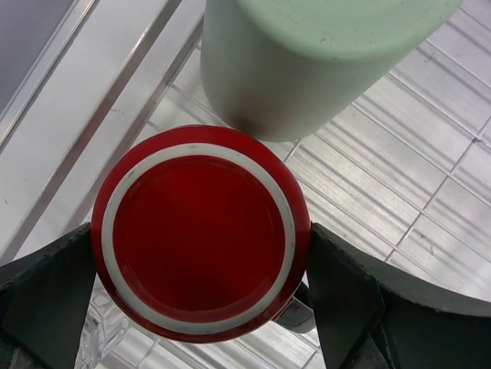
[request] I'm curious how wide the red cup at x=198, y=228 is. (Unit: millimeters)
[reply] Approx. 79 mm
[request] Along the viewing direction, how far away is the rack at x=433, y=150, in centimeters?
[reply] Approx. 25.0 cm
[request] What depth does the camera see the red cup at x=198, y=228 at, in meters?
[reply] Approx. 0.127 m
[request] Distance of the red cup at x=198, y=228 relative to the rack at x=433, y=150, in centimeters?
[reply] Approx. 20.5 cm
